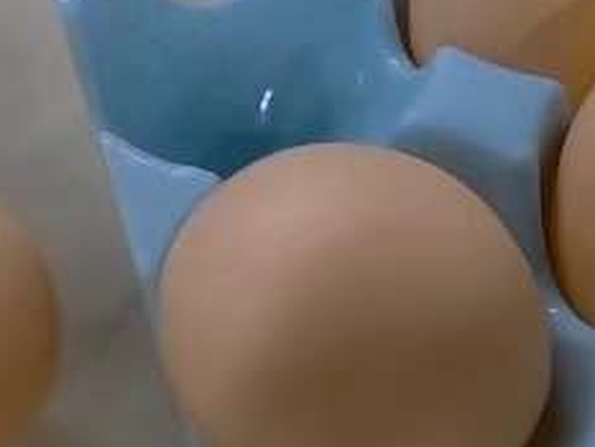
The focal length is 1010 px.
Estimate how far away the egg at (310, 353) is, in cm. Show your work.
Physical size ≈ 3.7 cm
Endpoints: (180, 405), (529, 266)
Size in the image = √((529 - 180)² + (405 - 266)²) = 376 px
Depth = focal length · physical size / size in the image = 1010 · 3.7 / 376 = 9.9 cm
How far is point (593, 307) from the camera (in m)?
0.117
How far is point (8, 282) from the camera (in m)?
0.117
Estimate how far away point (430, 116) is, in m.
0.126
